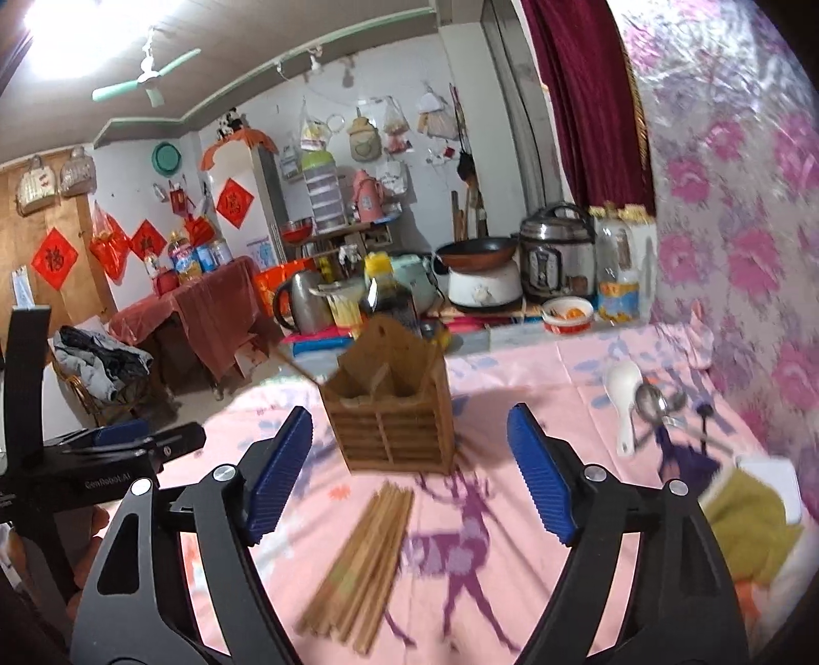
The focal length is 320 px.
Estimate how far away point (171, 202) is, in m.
2.16
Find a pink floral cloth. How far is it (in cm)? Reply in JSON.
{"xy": [481, 567], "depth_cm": 22.4}
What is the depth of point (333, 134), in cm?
214.0
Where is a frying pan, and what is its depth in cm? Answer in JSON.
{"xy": [459, 262], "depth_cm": 85.2}
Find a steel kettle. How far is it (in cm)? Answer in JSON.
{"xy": [311, 312], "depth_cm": 108.4}
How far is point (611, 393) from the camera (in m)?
0.41
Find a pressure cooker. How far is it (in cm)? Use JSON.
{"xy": [556, 243], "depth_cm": 78.5}
